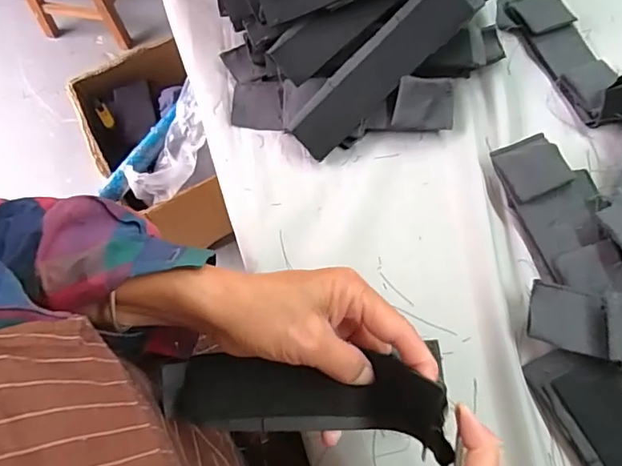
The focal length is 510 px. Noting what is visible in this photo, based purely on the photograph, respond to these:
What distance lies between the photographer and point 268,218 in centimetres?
43.7

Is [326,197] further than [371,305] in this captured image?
Yes

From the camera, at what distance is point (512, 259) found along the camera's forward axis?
16.09 inches

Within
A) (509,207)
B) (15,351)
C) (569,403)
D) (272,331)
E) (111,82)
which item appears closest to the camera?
(15,351)

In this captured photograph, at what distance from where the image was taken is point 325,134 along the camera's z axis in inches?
17.48

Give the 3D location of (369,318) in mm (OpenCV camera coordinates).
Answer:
(33, 48, 289)

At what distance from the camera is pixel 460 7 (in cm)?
42.7

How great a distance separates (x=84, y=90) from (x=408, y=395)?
3.702 feet

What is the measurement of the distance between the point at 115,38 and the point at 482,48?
4.588 feet

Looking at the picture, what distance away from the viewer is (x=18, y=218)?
30.3 cm

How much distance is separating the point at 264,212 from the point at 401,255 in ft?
0.40

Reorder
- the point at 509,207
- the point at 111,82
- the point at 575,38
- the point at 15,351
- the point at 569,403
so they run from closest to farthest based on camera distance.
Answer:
the point at 15,351
the point at 569,403
the point at 509,207
the point at 575,38
the point at 111,82

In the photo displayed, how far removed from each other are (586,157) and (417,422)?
0.28 m

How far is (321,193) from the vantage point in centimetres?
43.7

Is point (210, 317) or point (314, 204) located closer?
point (210, 317)

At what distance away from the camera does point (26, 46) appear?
63.31 inches

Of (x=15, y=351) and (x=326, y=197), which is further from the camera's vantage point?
(x=326, y=197)

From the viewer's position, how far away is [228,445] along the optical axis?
0.40 m

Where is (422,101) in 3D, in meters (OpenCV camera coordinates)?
(0.097, -0.114, 0.434)

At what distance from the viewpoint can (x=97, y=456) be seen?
0.20 m

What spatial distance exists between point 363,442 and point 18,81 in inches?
61.77

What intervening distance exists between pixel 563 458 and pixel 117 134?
3.607ft

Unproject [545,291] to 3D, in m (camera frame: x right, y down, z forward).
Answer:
(0.168, 0.042, 0.364)
